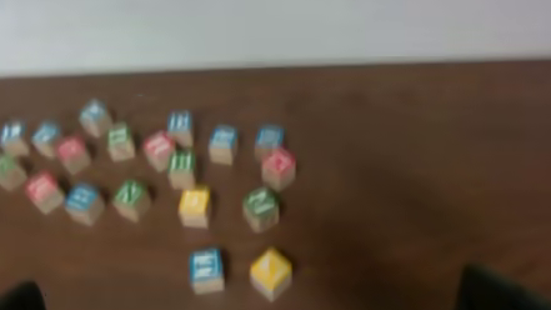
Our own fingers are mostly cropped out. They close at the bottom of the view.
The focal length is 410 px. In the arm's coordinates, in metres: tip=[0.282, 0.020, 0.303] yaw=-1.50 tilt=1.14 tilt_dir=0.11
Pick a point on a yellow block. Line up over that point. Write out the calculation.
Yellow block: at (270, 273)
Going straight down, the gripper lands: below the picture
Gap right in the picture ≈ 0.001 m
Gap up in the picture ≈ 0.138 m
Picture right, in the arm's axes = (cos(yaw), sin(yaw)) = (cos(-1.50), sin(-1.50)) = (0.071, -0.997)
Picture up, in the arm's axes = (-sin(yaw), cos(yaw)) = (0.997, 0.071)
Move = gap right × picture right + gap up × picture up = 0.001 × (0.071, -0.997) + 0.138 × (0.997, 0.071) = (0.138, 0.009) m
Target = tip + move = (0.282, 0.020) + (0.138, 0.009) = (0.420, 0.029) m
Length of the move = √(0.138² + 0.009²) = 0.138 m
Lined up before the move (within 0.02 m)? 0.138 ≥ 0.02, so no
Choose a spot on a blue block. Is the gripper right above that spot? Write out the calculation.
Blue block: at (208, 268)
Going straight down, the gripper lands: below the picture
Gap right in the picture ≈ -0.061 m
Gap up in the picture ≈ 0.146 m
Picture right, in the arm's axes = (cos(yaw), sin(yaw)) = (cos(-1.50), sin(-1.50)) = (0.071, -0.997)
Picture up, in the arm's axes = (-sin(yaw), cos(yaw)) = (0.997, 0.071)
Move = gap right × picture right + gap up × picture up = -0.061 × (0.071, -0.997) + 0.146 × (0.997, 0.071) = (0.141, 0.071) m
Target = tip + move = (0.282, 0.020) + (0.141, 0.071) = (0.423, 0.091) m
Length of the move = √(0.141² + 0.071²) = 0.158 m
Lined up (within 0.02 m)? 0.158 ≥ 0.02, so no
